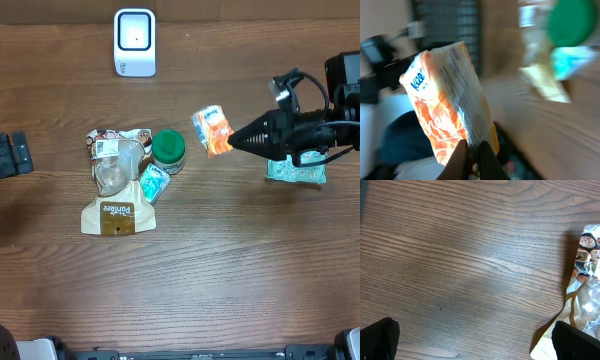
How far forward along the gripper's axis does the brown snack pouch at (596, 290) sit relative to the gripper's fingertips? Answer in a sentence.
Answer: Along the tool axis, the brown snack pouch at (596, 290) sits beyond the tool tip by 0.119 m.
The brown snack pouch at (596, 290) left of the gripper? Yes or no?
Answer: no
